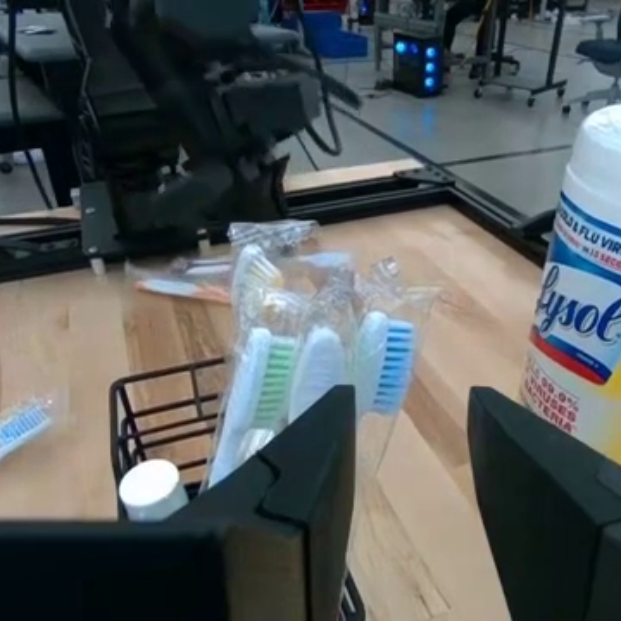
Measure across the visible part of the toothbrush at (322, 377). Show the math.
Physical size ≈ 1.4 cm
Opposite edges: (294, 372), (344, 381)
Apparent size = √((344 - 294)² + (381 - 372)²) = 51 px
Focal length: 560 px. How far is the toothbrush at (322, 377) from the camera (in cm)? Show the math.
Distance from the camera = focal length · physical size / apparent size = 560 · 1.4 / 51 = 15.4 cm
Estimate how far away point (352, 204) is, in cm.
68.0
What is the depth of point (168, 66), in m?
0.380
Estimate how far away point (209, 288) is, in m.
0.536
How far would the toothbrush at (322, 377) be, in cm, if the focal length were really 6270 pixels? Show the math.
Distance from the camera = focal length · physical size / apparent size = 6270 · 1.4 / 51 = 172.1 cm
